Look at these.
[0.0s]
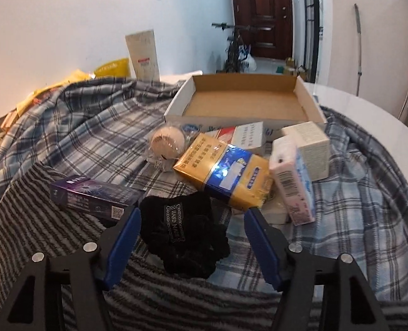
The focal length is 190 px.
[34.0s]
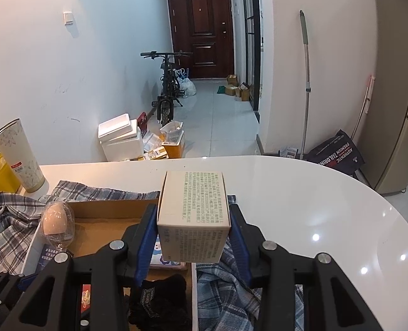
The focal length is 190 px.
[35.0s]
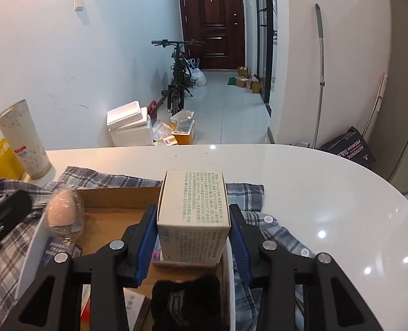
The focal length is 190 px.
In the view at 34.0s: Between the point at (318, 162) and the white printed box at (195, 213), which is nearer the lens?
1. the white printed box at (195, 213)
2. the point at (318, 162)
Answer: 1
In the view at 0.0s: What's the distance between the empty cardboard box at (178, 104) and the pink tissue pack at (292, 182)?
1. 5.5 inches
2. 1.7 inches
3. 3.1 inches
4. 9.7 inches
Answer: 4
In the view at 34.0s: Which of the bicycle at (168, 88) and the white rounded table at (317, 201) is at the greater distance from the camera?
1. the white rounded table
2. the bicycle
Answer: 2
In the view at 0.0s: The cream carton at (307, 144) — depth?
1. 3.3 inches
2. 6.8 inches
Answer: 2
